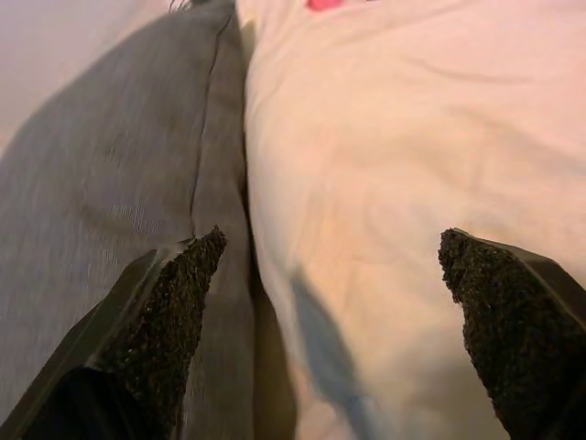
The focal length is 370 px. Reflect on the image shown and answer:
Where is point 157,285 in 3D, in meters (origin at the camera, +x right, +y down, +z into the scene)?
(-0.027, 0.014, 0.074)

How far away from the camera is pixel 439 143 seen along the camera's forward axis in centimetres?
13.5

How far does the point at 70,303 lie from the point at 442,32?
177mm

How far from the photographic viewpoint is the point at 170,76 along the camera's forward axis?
0.205m

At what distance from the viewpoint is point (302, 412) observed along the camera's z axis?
169 mm

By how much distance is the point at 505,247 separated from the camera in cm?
8.4

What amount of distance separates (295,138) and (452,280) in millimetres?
106

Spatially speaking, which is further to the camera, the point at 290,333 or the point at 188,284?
the point at 290,333

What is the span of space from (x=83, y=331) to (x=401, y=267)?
3.70 inches

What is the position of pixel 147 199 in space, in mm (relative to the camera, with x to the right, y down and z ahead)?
(-60, -6, 156)

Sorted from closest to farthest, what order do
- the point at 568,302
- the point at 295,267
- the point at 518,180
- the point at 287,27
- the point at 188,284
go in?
the point at 568,302 → the point at 188,284 → the point at 518,180 → the point at 295,267 → the point at 287,27

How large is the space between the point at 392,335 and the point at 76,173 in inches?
5.60

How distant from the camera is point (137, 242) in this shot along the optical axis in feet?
0.468

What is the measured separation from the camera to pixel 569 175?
108 millimetres

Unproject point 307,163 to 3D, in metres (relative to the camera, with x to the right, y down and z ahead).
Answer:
(0.007, -0.023, 0.171)

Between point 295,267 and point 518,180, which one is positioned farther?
point 295,267

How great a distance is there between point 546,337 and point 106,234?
0.139 m

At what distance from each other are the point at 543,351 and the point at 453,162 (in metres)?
0.075

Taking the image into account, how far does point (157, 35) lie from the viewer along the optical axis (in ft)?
0.752

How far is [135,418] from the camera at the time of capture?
0.064m

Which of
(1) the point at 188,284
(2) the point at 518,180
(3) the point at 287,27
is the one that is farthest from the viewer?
(3) the point at 287,27

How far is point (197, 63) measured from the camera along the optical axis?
218 millimetres
